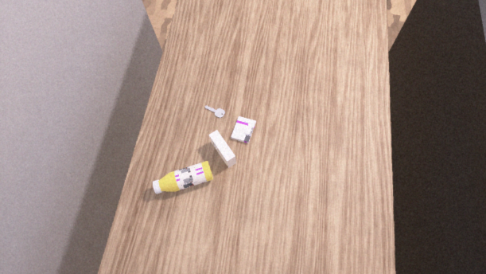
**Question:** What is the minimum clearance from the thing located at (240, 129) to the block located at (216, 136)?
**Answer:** Around 2.4 cm

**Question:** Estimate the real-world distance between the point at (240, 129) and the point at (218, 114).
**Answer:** Around 7.5 cm

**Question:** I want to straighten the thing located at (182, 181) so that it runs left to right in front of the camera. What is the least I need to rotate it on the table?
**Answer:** Around 18°

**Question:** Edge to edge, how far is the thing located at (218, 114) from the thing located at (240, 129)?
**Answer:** Around 3.9 cm

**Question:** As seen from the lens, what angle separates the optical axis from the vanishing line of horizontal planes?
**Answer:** Around 66°

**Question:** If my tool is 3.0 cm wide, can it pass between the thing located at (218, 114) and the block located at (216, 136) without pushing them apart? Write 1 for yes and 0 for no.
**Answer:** 1

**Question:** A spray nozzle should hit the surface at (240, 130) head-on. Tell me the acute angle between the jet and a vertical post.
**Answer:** Around 0°

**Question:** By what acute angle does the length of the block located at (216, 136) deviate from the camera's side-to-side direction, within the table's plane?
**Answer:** Around 57°

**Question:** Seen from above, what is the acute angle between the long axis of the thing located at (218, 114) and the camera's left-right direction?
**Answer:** Around 28°

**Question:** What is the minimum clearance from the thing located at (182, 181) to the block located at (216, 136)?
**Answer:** Around 3.4 cm

